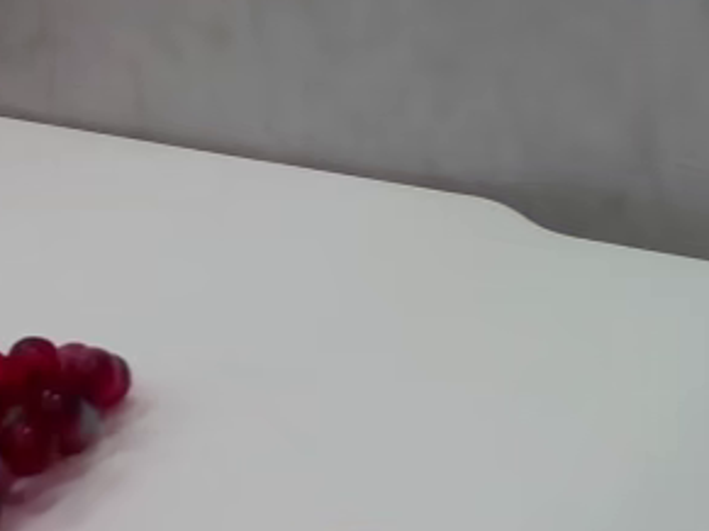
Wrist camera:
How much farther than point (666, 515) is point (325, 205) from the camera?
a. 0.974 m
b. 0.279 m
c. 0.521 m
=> b. 0.279 m
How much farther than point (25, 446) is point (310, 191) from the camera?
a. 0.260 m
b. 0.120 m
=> a. 0.260 m
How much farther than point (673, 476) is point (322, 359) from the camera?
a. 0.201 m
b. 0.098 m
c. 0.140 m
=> b. 0.098 m
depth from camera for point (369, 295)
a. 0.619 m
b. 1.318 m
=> a. 0.619 m
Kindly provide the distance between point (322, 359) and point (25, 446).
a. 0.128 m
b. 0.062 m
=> a. 0.128 m
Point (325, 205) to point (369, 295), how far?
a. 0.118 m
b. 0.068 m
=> a. 0.118 m
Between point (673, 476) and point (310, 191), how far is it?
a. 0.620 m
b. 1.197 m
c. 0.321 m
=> c. 0.321 m
